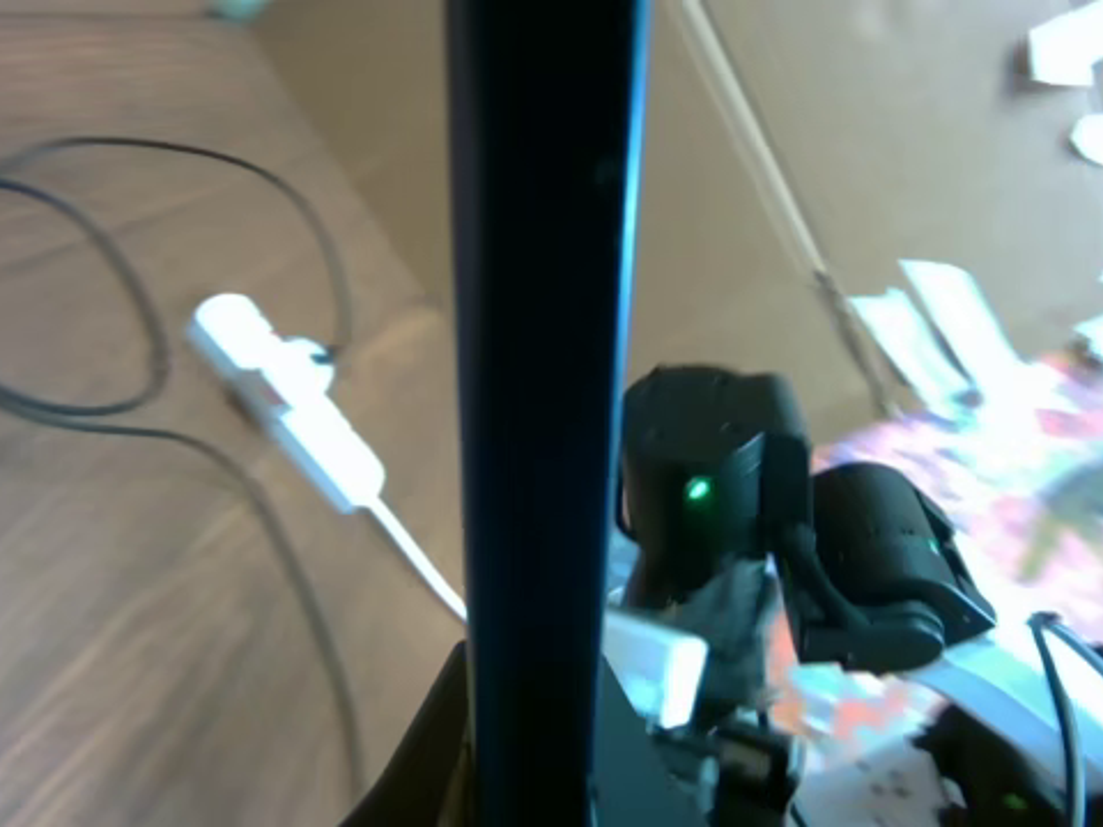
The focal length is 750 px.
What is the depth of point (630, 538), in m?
0.297
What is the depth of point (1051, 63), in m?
0.755
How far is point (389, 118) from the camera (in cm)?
88.4
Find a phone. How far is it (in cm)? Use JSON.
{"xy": [541, 345], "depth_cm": 5.0}
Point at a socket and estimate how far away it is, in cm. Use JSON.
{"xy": [279, 396], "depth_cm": 57.5}
